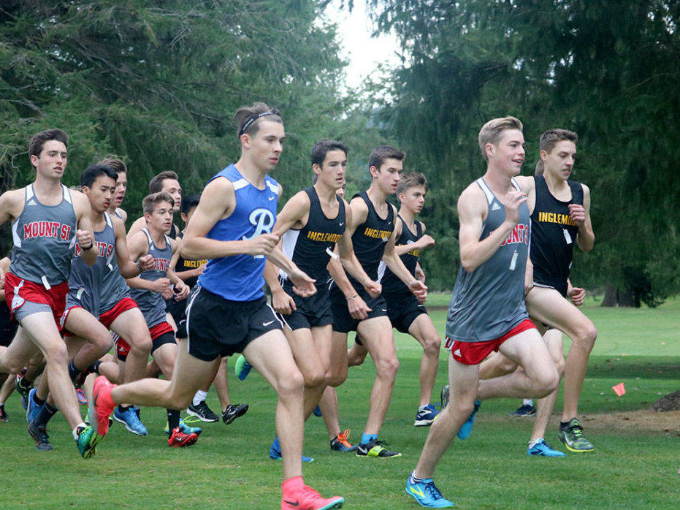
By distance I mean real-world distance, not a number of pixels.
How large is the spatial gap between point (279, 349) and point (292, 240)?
14.8 feet

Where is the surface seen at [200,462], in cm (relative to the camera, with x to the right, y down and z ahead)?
(-107, 159, 1569)

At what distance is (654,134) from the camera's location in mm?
20335

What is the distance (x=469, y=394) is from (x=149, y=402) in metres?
2.43

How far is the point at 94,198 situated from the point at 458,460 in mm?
4471

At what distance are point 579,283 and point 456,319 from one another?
102 ft

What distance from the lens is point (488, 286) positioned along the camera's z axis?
41.9ft

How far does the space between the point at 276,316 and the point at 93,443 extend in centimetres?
235

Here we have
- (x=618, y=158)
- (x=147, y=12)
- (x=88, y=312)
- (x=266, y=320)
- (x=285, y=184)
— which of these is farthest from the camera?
(x=285, y=184)

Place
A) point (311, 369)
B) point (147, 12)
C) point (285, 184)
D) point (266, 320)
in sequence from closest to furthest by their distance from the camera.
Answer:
1. point (266, 320)
2. point (311, 369)
3. point (147, 12)
4. point (285, 184)

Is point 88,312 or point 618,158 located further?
point 618,158

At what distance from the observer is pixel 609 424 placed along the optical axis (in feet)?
68.7

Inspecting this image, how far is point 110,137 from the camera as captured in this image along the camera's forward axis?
33.4 meters

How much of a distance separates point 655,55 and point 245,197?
394 inches

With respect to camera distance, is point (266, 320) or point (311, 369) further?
point (311, 369)

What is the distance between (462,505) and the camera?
40.5 ft

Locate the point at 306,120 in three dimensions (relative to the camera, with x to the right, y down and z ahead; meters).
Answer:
(-0.73, -2.93, 44.71)

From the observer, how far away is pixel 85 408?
81.0 feet

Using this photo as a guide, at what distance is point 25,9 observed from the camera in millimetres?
35057

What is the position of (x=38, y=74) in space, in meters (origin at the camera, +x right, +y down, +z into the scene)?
(-4.91, -2.93, 33.31)

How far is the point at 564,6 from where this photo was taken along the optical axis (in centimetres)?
2158

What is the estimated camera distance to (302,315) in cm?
1555

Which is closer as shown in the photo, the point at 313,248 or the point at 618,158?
the point at 313,248
